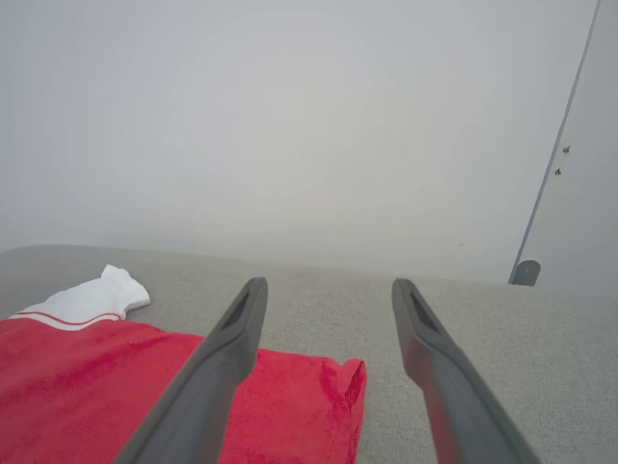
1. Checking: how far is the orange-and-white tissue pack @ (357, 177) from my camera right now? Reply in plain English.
I can't spot any orange-and-white tissue pack.
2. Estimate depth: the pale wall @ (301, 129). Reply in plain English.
Depth: 0.522m.
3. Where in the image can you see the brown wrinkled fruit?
I'd need a view that shows the brown wrinkled fruit, and this one doesn't.
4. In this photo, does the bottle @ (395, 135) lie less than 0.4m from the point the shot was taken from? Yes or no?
I can't tell, because I don't see any bottle.
